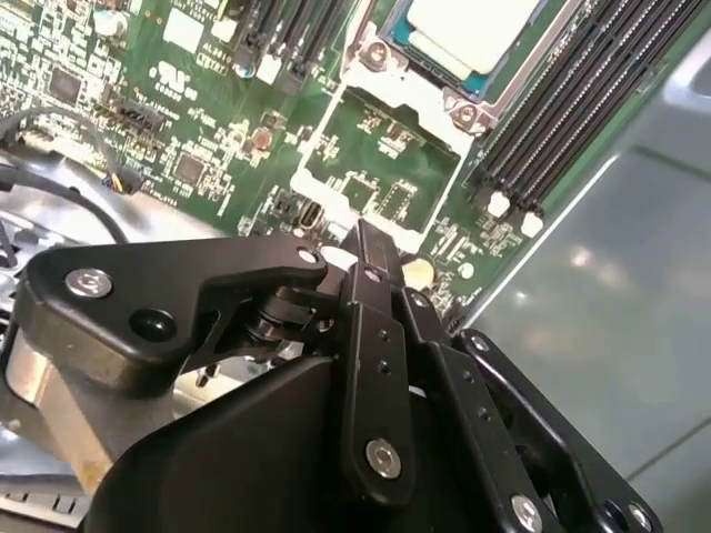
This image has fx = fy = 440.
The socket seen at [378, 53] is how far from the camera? ~177 mm
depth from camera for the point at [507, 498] ~67 mm
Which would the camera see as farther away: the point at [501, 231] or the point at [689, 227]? the point at [501, 231]
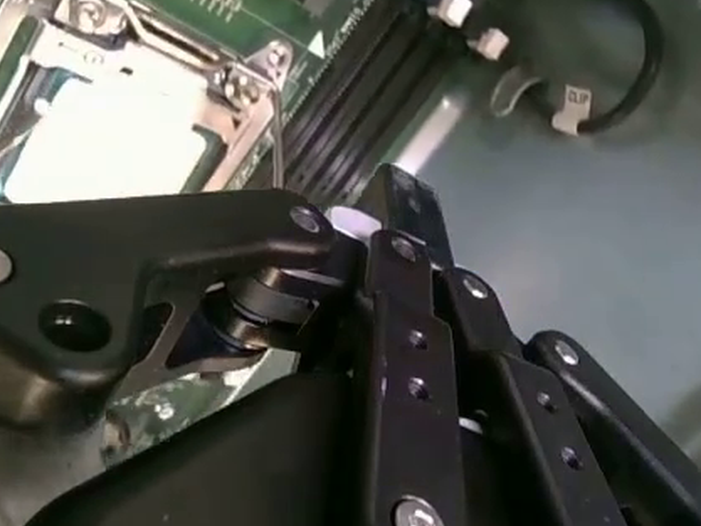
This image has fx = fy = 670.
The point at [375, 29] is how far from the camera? ~194 mm
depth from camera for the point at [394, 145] ~230 mm
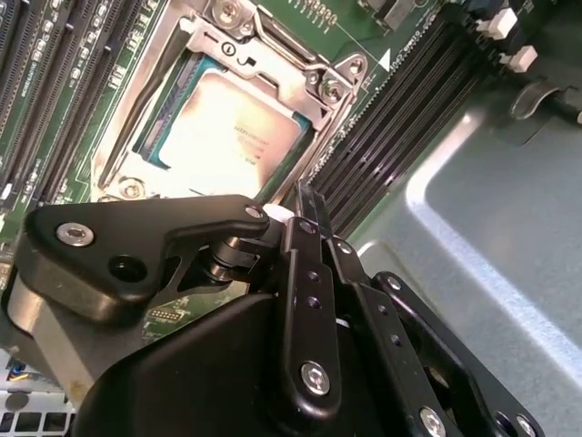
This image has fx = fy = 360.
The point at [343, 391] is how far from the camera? ~70 mm
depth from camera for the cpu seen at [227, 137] ~129 mm
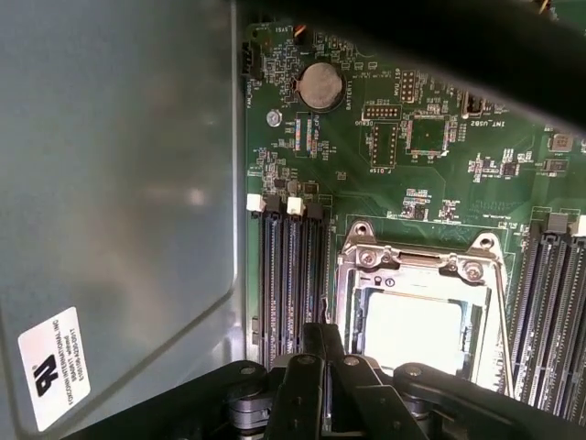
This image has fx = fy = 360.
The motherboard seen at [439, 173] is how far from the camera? ~160 mm
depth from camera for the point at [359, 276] ~175 mm
